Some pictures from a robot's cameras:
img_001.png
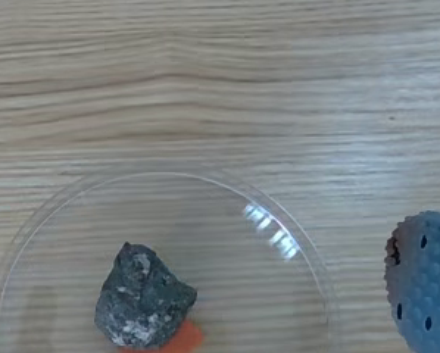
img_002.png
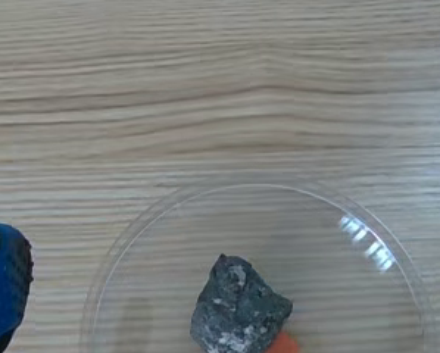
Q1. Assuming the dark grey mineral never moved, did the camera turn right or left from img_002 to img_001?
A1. right

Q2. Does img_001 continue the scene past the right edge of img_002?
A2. yes

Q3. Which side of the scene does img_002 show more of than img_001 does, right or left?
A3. left

